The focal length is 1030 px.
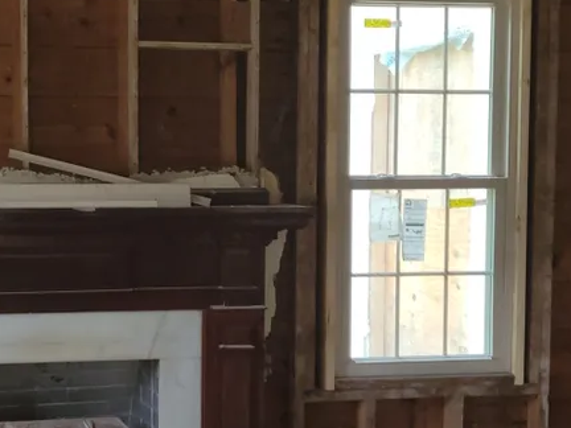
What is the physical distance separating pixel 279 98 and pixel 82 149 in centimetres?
79

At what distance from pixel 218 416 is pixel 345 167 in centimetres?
110

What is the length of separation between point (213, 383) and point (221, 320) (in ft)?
0.78

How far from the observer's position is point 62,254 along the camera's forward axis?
356 cm

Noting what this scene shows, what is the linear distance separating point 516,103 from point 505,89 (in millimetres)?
72

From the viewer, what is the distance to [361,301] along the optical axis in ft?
13.9

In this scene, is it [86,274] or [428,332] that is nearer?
[86,274]

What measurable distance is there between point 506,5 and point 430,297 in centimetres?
120

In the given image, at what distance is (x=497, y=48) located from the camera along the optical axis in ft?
14.2

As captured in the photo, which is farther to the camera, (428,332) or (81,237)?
(428,332)

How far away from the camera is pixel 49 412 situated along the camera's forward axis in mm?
3865

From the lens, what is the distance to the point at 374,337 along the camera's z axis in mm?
4261

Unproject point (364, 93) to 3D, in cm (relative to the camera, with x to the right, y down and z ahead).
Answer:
(30, -47, 415)

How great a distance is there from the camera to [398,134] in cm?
421

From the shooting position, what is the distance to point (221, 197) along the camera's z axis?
12.8 feet

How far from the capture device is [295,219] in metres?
3.74

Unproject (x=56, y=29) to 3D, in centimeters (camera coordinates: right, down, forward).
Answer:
(-85, -69, 376)

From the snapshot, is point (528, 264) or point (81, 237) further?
point (528, 264)

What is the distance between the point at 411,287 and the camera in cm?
428

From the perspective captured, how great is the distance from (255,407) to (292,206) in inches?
30.5

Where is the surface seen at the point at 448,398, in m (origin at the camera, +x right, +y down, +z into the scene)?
(0.65, 0.75, 4.31)
